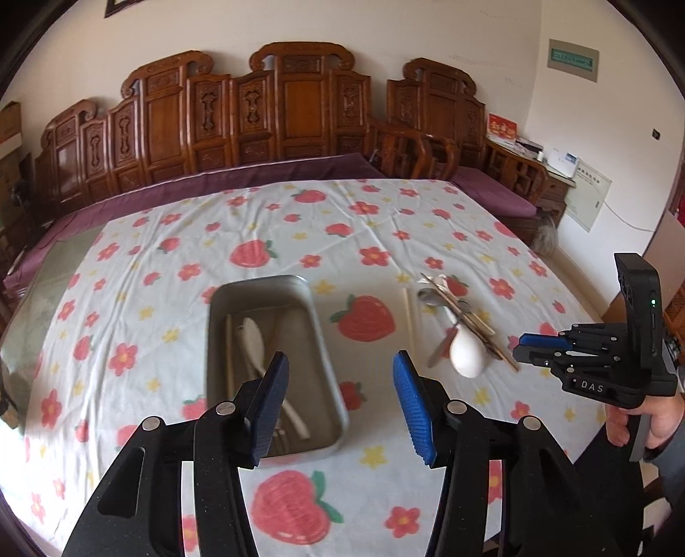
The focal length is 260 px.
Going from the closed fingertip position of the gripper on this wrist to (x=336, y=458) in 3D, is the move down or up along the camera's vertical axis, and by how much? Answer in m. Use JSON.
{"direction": "down", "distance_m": 0.127}

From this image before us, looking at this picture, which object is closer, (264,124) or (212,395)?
(212,395)

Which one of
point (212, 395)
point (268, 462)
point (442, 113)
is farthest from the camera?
point (442, 113)

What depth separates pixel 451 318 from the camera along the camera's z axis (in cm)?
36.0

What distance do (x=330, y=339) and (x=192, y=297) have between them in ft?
0.717

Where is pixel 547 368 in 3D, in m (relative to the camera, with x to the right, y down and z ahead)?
(0.312, 0.116, 0.297)

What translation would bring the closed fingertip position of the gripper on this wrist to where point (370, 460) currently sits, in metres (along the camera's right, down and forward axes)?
(0.029, 0.131, 0.089)

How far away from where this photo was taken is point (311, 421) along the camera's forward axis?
0.246 m

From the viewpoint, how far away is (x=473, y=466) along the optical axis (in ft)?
0.161

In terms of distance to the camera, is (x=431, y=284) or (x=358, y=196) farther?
(x=358, y=196)

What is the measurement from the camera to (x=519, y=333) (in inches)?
13.60

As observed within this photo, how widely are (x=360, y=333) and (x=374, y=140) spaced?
3.727 ft

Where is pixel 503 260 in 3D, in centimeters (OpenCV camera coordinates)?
(34.3, -6.7, 48.4)

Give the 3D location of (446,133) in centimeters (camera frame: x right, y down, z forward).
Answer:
(62.0, -93.7, 126.9)

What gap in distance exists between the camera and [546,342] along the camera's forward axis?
0.648ft

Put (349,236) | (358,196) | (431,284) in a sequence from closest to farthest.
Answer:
(431,284) → (349,236) → (358,196)

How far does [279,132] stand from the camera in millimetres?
1078

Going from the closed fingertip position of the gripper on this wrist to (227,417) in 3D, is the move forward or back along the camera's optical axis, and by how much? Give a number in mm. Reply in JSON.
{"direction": "back", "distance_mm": 61}

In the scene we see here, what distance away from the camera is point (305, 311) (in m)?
0.349

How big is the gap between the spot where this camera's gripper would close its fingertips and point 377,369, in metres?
0.180

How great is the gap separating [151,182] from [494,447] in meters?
1.509

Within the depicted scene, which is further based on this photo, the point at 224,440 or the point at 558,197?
the point at 558,197

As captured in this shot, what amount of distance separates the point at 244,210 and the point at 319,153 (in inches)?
32.58

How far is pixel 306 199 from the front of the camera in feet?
1.943

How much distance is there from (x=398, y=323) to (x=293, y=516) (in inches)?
10.56

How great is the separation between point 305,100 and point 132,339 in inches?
49.15

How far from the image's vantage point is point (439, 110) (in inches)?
46.68
